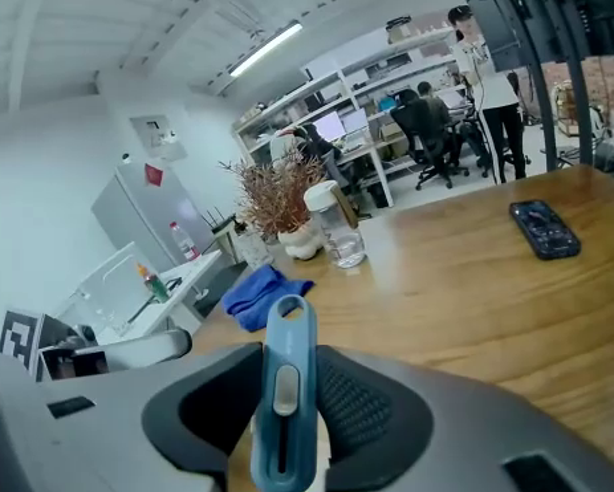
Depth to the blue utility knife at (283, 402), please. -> 89 mm
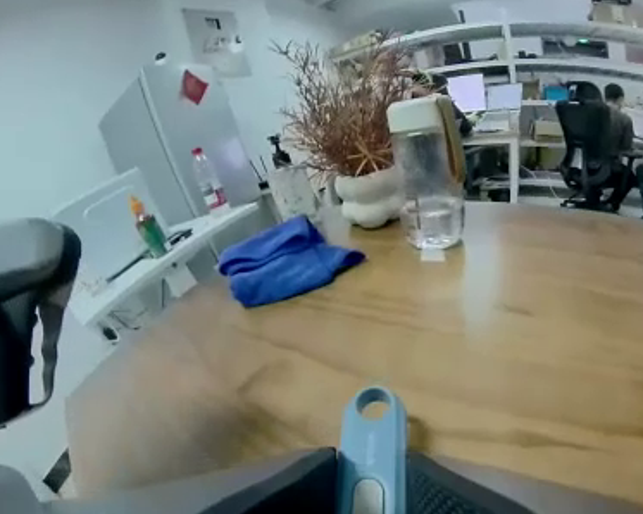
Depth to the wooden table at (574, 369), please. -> 99 mm
